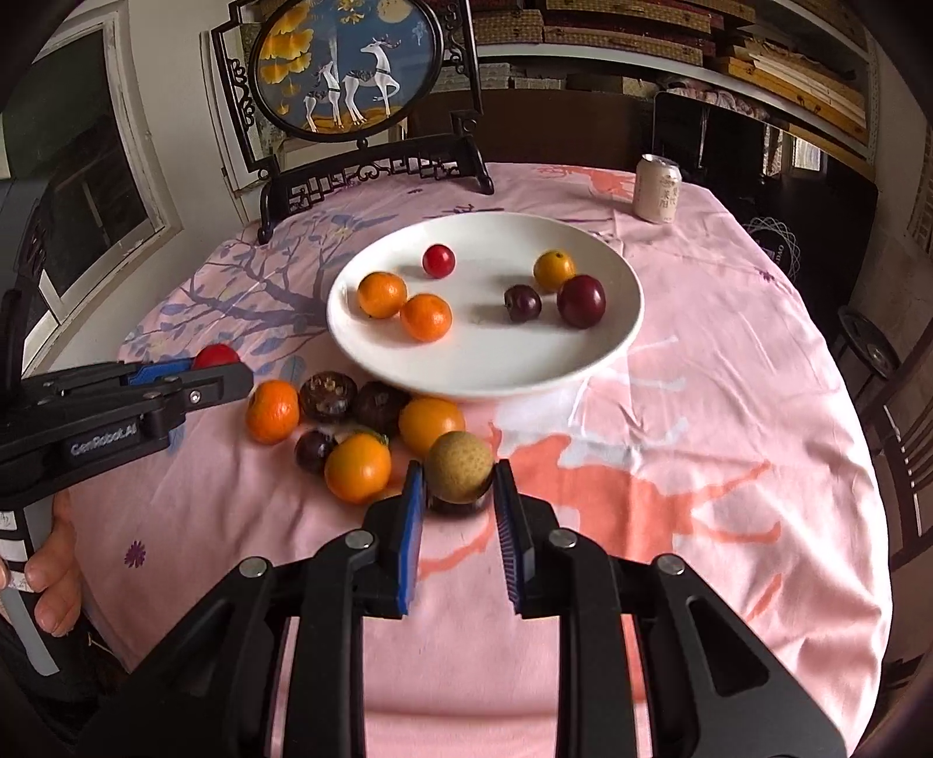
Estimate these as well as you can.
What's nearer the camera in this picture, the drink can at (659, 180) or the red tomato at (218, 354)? the red tomato
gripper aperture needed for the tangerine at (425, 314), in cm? approx. 3.4 centimetres
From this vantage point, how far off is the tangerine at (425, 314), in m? approx. 0.250 metres
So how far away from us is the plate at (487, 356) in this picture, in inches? approx. 10.0 inches
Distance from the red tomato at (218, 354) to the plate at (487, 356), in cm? approx. 17.4 centimetres
